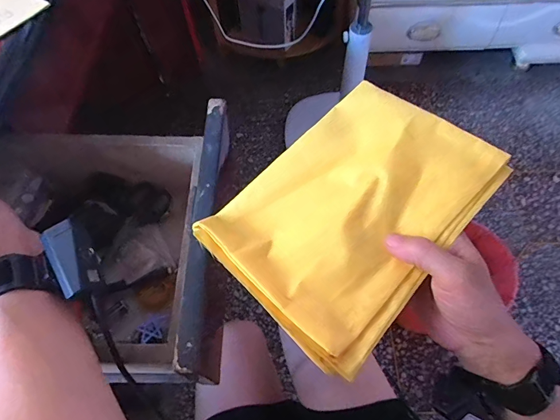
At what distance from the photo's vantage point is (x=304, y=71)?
174.3cm

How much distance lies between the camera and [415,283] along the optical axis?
0.956 ft

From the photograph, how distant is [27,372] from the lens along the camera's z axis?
9.80 inches

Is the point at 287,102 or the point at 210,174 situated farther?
the point at 287,102

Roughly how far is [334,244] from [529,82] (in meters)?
1.606

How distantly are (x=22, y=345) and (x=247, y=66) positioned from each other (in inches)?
54.25

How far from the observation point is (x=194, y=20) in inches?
52.46

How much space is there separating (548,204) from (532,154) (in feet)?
0.739

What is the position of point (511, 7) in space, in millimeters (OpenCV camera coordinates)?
(740, -648, 1185)

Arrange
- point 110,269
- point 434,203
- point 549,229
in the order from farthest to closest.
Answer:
1. point 549,229
2. point 110,269
3. point 434,203

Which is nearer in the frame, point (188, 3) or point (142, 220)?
point (142, 220)

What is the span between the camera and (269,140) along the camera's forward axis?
1.345 metres

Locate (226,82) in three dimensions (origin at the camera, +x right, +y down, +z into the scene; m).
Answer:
(-0.218, -0.518, 1.505)

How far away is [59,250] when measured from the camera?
0.319 m

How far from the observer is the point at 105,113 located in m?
1.203

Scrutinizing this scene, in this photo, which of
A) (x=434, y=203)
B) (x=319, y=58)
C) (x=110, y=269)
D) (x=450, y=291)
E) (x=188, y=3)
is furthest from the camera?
(x=319, y=58)

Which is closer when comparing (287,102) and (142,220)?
(142,220)

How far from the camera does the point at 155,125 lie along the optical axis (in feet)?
4.046

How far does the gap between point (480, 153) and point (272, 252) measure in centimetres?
19.3

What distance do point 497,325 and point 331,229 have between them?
0.469 ft

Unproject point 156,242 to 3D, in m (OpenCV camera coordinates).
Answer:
(-0.159, 0.043, 0.478)

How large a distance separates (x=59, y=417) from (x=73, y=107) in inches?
22.05

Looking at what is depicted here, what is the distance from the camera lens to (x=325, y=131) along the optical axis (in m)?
0.360
